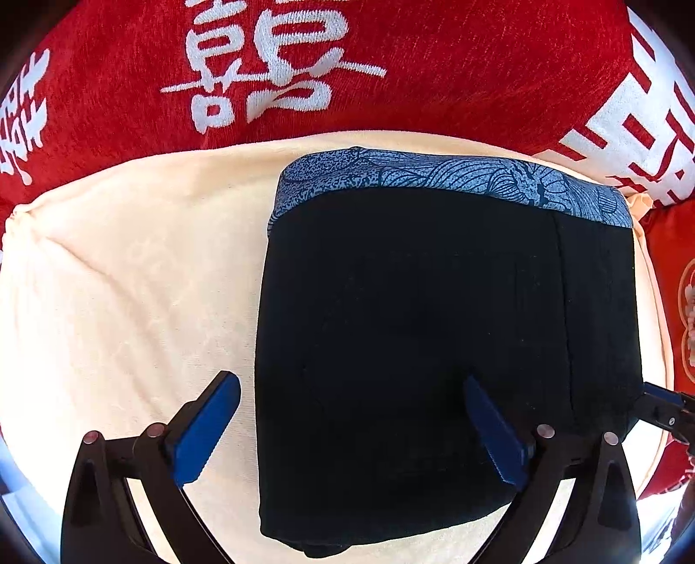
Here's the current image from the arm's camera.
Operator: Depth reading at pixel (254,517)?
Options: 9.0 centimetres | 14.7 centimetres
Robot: 14.7 centimetres
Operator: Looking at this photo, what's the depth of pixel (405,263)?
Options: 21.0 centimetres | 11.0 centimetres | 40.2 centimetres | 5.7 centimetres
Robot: 11.0 centimetres
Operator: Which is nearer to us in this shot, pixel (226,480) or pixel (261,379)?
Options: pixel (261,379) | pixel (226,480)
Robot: pixel (261,379)
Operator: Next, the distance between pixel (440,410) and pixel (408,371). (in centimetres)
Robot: 2.1 centimetres
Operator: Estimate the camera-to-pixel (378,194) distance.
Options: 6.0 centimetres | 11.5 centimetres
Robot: 11.5 centimetres
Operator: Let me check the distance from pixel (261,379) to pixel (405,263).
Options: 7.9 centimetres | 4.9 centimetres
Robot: 7.9 centimetres
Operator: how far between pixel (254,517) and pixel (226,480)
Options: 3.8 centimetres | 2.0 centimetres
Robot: 3.8 centimetres
